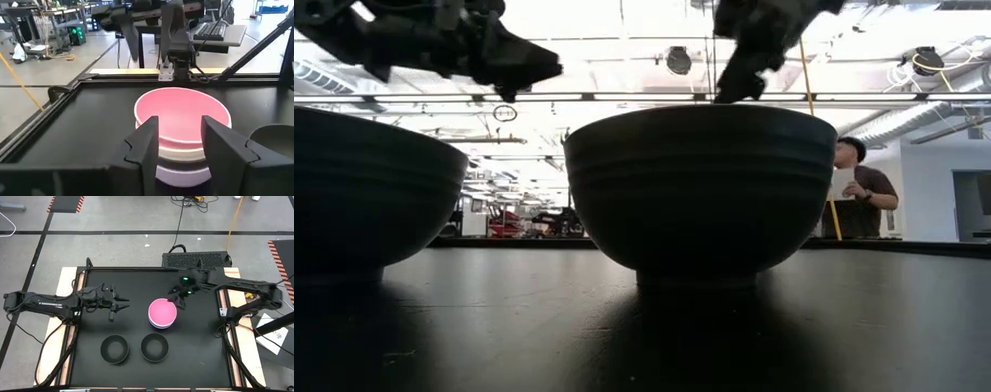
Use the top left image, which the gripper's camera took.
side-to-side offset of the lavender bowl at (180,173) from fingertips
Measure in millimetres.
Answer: That's 13 millimetres to the right.
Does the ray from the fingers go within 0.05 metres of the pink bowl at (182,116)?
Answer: Nope
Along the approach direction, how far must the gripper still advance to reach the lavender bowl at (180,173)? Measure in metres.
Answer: Around 0.108 metres forward.
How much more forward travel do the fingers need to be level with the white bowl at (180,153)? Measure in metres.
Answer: 0.106 metres forward.
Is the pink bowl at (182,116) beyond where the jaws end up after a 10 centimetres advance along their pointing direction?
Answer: Yep
